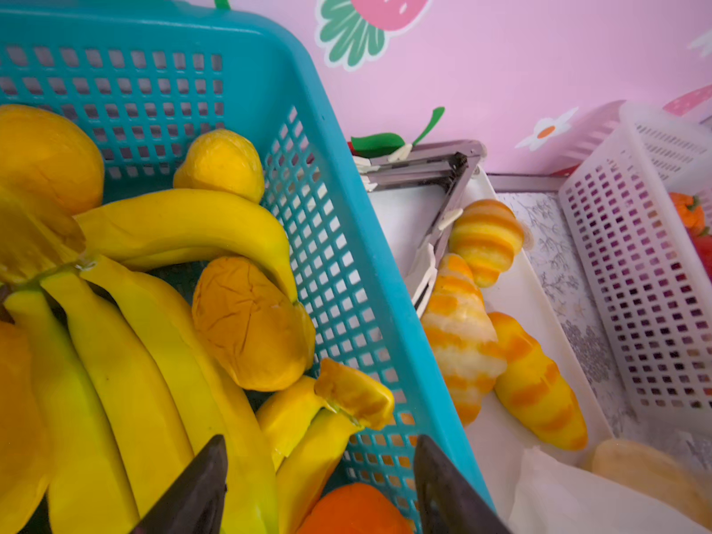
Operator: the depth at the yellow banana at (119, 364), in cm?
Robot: 15.7
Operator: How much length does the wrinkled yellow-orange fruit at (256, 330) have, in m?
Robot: 0.077
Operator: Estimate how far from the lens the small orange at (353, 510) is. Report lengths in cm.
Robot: 15.5
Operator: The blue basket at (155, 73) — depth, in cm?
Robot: 17.1
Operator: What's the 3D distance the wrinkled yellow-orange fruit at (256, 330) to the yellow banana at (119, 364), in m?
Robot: 0.074
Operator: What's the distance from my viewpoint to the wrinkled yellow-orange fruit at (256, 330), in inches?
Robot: 6.1
